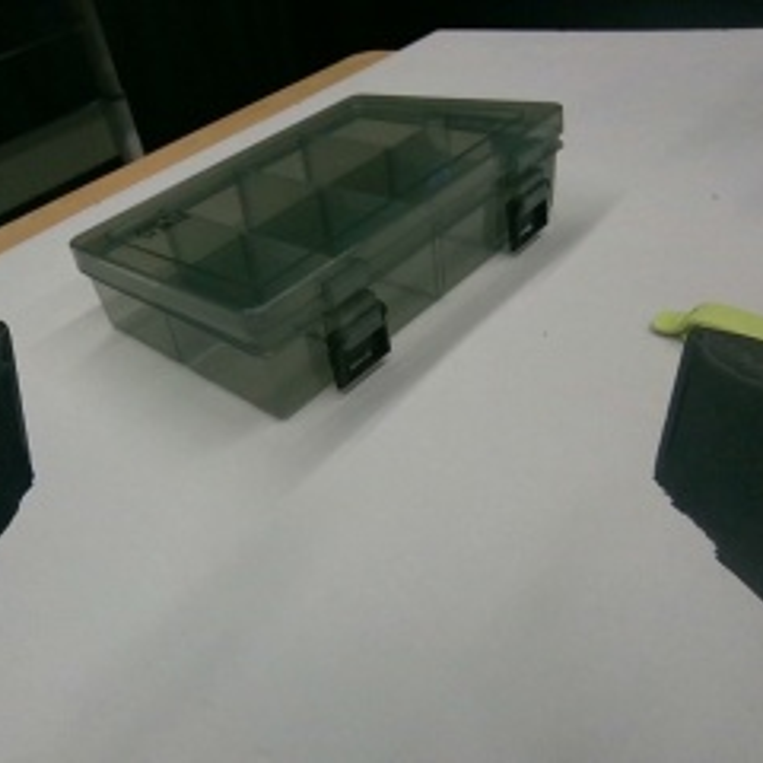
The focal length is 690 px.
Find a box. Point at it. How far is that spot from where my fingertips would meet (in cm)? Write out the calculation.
Where the fingertips would meet: at (325, 351), depth ~ 10.8 cm
Box: at (332, 287), depth ~ 24.1 cm
Ahead = object depth - fingertip depth = 24.1 - 10.8 = 13.3 cm
Right of the fingertips ~ 0.8 cm
Down from the fingertips ~ -2.8 cm
Distance = sqrt(ahead**2 + right**2 + down**2) = sqrt(13.3**2 + 0.8**2 + (-2.8)**2) = 13.6 cm
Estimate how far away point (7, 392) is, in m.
0.087
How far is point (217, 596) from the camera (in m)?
0.202
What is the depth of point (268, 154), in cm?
36.7
